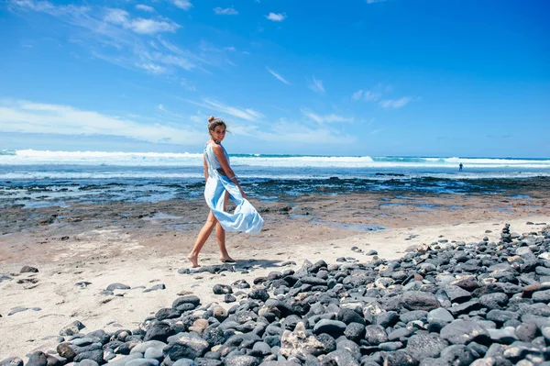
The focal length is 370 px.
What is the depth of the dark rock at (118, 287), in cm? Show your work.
Endpoints: (105, 289), (130, 286)
Actual size ≈ 27.7 cm
Apparent size = √((130 - 105)² + (289 - 286)²) = 25 px
Distance = focal length · actual size / apparent size = 370 · 27.7 / 25 = 410.0 cm
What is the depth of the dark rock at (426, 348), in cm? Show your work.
Endpoints: (406, 350), (447, 342)
Actual size ≈ 25.2 cm
Apparent size = √((447 - 406)² + (350 - 342)²) = 42 px
Distance = focal length · actual size / apparent size = 370 · 25.2 / 42 = 222.0 cm
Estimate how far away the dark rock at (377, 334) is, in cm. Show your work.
Endpoints: (364, 335), (387, 335)
Actual size ≈ 15.2 cm
Apparent size = 387 - 364 = 23 px
Distance = focal length · actual size / apparent size = 370 · 15.2 / 23 = 244.5 cm
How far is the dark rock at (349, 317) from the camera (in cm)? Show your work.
Endpoints: (337, 318), (362, 317)
Actual size ≈ 18.3 cm
Apparent size = √((362 - 337)² + (318 - 317)²) = 25 px
Distance = focal length · actual size / apparent size = 370 · 18.3 / 25 = 270.8 cm
